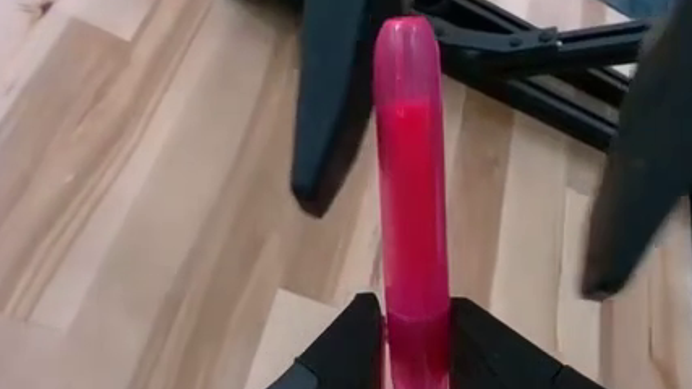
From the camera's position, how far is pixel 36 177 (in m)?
0.28

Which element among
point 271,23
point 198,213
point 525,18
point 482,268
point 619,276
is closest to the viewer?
point 619,276

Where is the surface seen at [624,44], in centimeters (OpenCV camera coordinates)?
(18.6, -10.0, 34.6)

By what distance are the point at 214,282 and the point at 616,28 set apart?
0.31 meters

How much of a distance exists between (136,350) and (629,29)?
35.7cm

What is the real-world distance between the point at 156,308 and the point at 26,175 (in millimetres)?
95

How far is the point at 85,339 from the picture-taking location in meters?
0.25

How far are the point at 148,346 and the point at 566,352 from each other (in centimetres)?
25.9

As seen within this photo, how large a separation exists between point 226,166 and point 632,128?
262 millimetres

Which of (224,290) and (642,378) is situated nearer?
(224,290)

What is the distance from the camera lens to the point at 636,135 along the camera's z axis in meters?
0.08

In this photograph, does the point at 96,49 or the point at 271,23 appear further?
the point at 271,23

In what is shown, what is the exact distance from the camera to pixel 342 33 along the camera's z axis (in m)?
0.08

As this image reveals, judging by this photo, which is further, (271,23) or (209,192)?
(271,23)

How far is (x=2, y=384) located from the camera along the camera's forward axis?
0.761ft

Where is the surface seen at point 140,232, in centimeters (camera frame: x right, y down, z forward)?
(-10.8, 2.0, 28.1)

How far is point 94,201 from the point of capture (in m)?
0.28

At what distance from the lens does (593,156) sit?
428mm

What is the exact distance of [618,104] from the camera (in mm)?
438

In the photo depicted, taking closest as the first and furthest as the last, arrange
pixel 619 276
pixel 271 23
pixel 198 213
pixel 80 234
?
pixel 619 276, pixel 80 234, pixel 198 213, pixel 271 23

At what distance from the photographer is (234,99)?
336 mm

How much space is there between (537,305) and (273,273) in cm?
18.0

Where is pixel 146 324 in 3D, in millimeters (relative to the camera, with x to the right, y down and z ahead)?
(-99, 65, 262)
